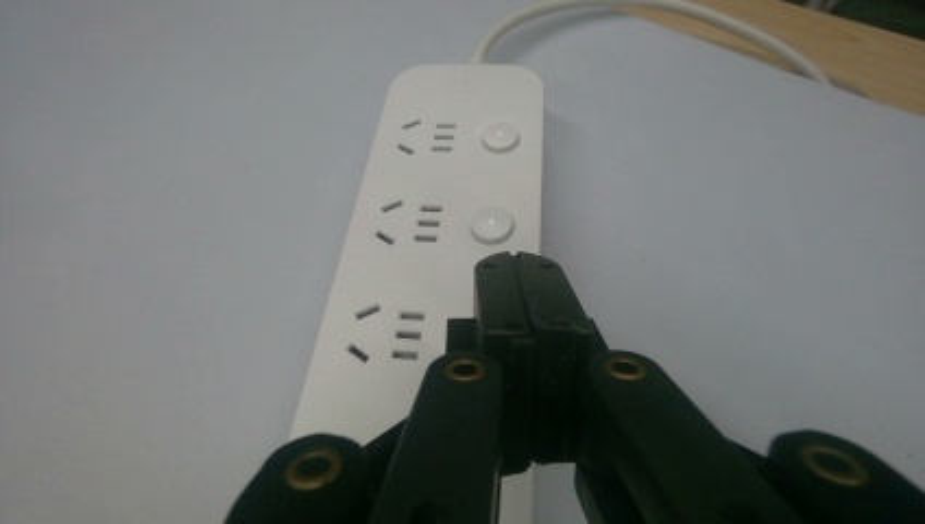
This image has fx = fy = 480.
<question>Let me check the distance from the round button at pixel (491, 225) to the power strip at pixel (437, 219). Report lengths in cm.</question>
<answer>About 2.0 cm</answer>
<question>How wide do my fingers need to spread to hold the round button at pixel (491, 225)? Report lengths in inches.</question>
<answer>About 0.6 in</answer>
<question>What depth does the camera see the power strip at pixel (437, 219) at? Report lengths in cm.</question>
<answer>About 16.8 cm</answer>
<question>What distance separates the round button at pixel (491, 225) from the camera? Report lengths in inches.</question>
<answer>About 6.4 in</answer>
